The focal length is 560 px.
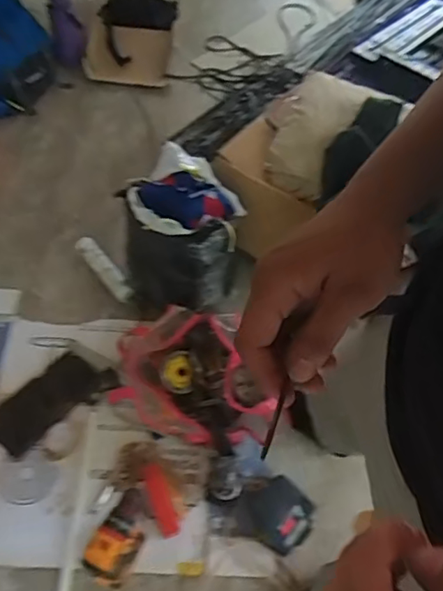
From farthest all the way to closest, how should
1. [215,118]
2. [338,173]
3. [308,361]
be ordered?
[215,118] > [338,173] > [308,361]

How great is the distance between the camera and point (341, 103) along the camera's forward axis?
1.392 meters

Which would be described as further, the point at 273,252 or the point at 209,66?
the point at 209,66

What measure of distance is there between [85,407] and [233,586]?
0.501m

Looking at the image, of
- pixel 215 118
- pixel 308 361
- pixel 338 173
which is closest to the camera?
pixel 308 361

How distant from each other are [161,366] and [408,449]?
34.23 inches

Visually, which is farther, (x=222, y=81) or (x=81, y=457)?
(x=222, y=81)

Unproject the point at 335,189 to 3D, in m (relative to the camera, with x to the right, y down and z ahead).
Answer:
(0.273, -0.253, 1.333)

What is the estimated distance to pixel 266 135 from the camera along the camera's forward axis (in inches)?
55.67

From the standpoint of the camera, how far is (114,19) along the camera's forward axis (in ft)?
6.707

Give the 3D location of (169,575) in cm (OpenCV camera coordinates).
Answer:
(-10.6, 57.2, 113.5)

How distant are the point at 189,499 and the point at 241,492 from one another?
0.378 feet

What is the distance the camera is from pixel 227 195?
51.40 inches

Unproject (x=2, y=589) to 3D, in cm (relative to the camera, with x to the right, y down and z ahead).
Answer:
(-43.7, 58.6, 109.7)

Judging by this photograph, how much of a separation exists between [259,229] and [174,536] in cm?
69.8

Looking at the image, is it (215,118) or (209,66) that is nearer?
(215,118)

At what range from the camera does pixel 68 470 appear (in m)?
1.233

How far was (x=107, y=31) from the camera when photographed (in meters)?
2.025

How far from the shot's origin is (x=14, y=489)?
3.941ft

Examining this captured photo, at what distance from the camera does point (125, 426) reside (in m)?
1.286

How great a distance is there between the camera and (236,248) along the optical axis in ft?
4.338

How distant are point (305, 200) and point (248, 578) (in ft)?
2.755

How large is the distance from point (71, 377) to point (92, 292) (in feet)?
0.828
